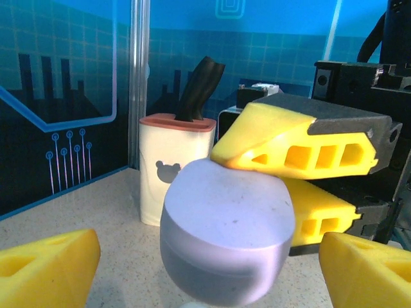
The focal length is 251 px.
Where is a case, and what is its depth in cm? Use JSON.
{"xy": [224, 224], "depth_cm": 6.7}
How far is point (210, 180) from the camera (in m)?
0.084
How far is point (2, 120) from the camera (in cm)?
45.8
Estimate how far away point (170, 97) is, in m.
0.739
